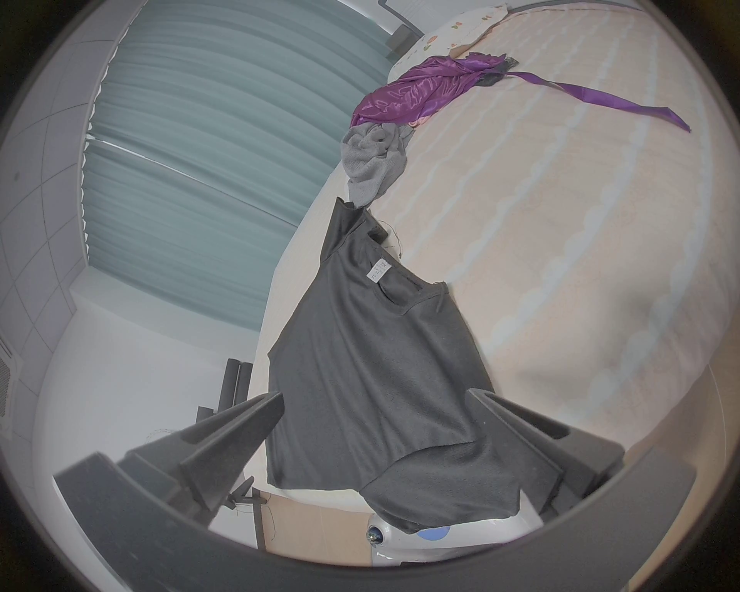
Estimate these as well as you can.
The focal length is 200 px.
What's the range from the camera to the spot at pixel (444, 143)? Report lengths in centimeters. 27.5
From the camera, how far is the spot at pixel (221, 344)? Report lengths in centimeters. 212.2
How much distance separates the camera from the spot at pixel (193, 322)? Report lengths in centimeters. 197.4
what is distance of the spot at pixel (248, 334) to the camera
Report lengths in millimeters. 2470
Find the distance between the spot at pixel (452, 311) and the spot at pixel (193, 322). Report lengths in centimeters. 291.4
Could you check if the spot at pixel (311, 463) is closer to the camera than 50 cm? Yep
